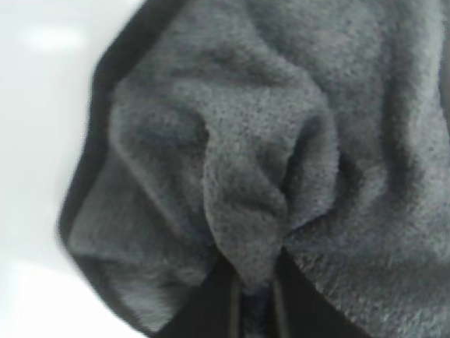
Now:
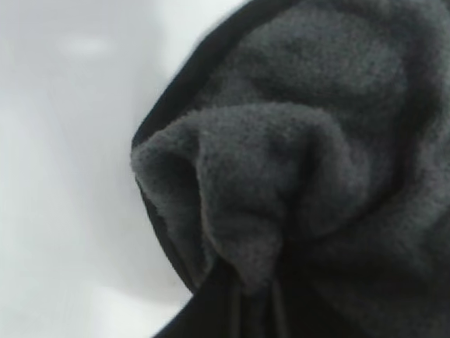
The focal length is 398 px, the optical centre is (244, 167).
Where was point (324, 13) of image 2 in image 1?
out of view
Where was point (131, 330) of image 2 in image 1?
out of view
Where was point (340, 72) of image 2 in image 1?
out of view
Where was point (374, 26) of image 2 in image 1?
out of view
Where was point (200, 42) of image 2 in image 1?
out of view
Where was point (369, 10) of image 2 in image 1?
out of view
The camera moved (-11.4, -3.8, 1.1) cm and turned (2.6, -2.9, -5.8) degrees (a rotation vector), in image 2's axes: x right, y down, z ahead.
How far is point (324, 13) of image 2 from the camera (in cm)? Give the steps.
In image 1: out of view, so can't triangulate
Depth ≈ 13.0 cm
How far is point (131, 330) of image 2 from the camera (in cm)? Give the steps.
In image 1: out of view, so can't triangulate
Depth ≈ 15.5 cm
